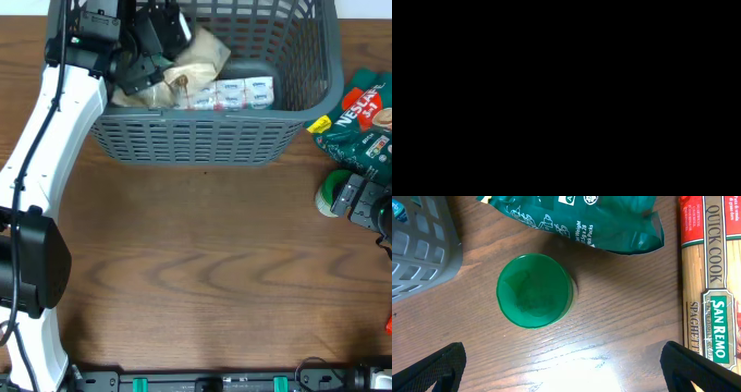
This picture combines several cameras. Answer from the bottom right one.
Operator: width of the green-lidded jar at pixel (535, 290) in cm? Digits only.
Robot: 6.6
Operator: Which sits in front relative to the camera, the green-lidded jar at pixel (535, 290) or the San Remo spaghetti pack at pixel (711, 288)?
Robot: green-lidded jar
